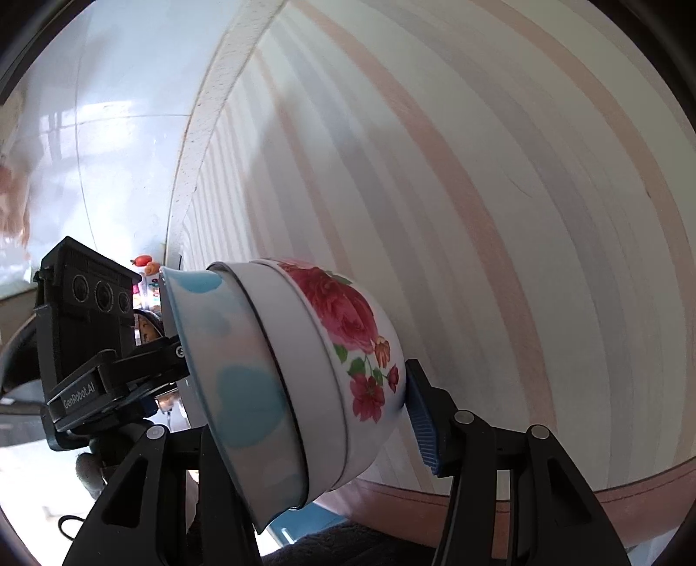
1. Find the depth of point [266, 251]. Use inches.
9.2 inches or so.
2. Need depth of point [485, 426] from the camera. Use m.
I'd estimate 0.071 metres.
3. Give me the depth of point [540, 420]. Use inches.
Around 3.5 inches.
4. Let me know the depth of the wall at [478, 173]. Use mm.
That's 96 millimetres.
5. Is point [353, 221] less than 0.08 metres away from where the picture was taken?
no
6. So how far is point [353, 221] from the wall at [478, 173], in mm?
They're about 77 millimetres apart.
